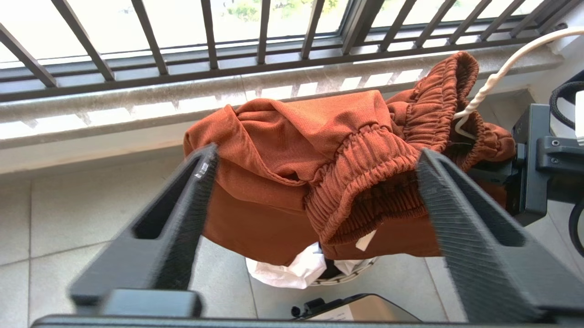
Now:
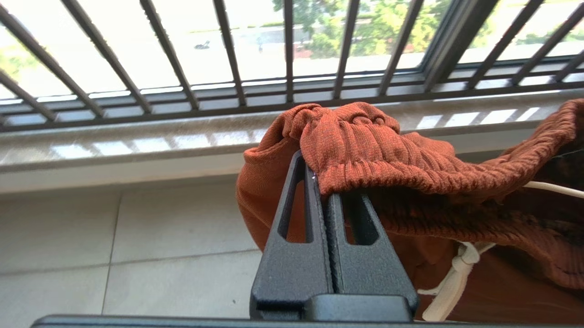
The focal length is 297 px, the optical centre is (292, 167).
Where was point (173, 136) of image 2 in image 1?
[87, 111]
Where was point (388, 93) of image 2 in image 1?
[310, 57]
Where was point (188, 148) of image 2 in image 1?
[107, 124]
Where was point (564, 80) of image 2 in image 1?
[456, 42]
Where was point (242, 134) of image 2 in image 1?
[166, 105]
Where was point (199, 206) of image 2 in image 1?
[129, 185]
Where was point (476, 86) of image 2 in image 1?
[387, 49]
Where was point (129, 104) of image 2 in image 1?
[26, 77]
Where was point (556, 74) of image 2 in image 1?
[450, 37]
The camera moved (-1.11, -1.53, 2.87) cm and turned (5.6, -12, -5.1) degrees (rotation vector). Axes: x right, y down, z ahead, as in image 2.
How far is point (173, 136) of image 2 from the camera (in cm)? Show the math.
Same point in image 1: (87, 111)
Lens distortion: small
With the camera's turn undone = (87, 111) rotated by (-5.6, 12, 5.1) degrees = (174, 132)
Shift in y = 132 - 136 = -4 px, too small to triangulate
Depth ≈ 85.5 cm
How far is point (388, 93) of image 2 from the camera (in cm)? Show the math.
Same point in image 1: (310, 57)
Lens distortion: small
With the camera's turn undone = (310, 57) rotated by (-5.6, 12, 5.1) degrees = (381, 90)
Shift in x = 381 - 388 = -7 px, too small to triangulate
Depth ≈ 83.2 cm
